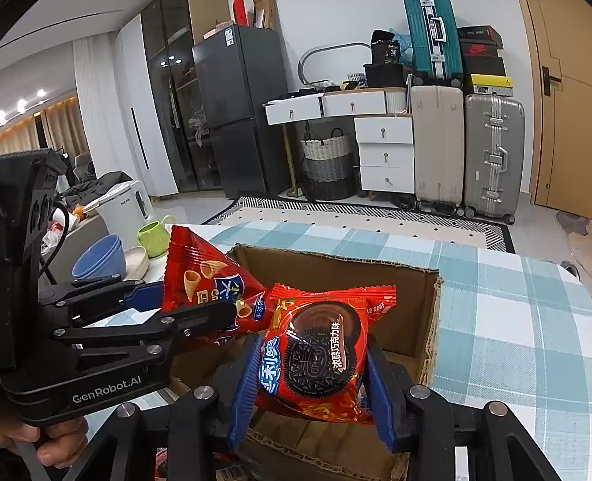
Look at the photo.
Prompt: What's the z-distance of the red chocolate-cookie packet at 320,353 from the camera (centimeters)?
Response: about 9.7 cm

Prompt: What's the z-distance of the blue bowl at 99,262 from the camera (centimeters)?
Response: about 59.2 cm

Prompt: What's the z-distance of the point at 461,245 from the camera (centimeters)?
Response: about 42.1 cm

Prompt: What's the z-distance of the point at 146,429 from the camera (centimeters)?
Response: about 5.7 cm

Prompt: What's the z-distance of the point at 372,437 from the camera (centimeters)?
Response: about 17.9 cm

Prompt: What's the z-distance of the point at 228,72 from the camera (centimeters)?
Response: about 201.0 cm

